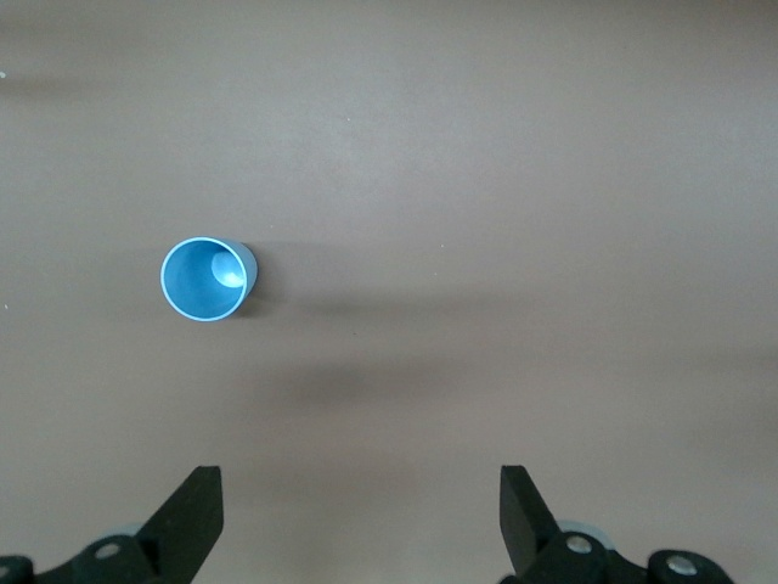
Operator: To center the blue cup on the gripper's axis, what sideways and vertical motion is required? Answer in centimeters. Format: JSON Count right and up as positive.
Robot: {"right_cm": -20, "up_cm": 6}
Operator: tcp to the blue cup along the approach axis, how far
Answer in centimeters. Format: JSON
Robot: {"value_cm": 37}
